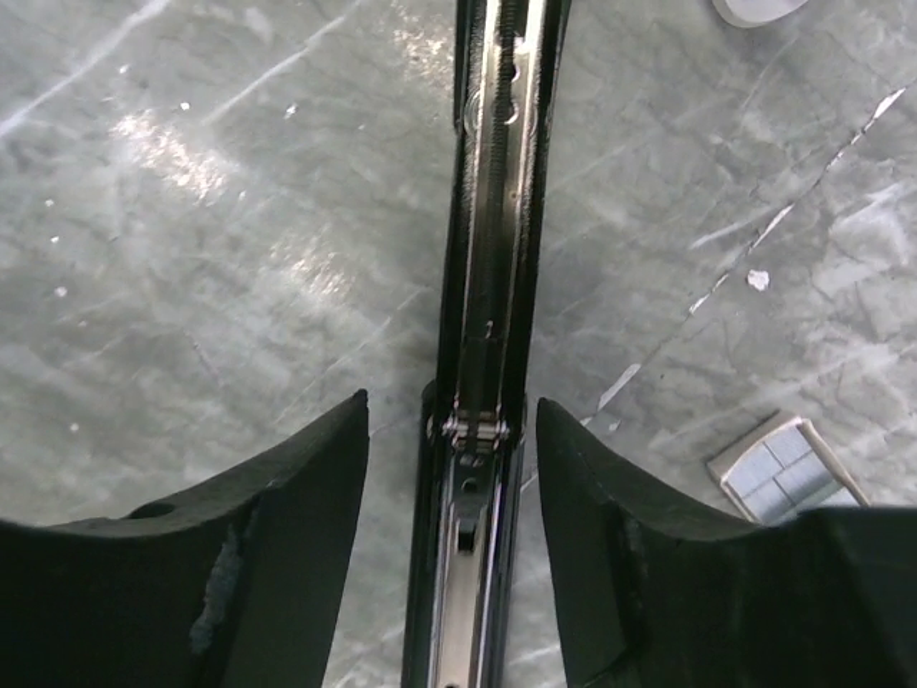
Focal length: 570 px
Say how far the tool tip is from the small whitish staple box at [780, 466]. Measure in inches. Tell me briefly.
I'd put it at 4.2 inches.
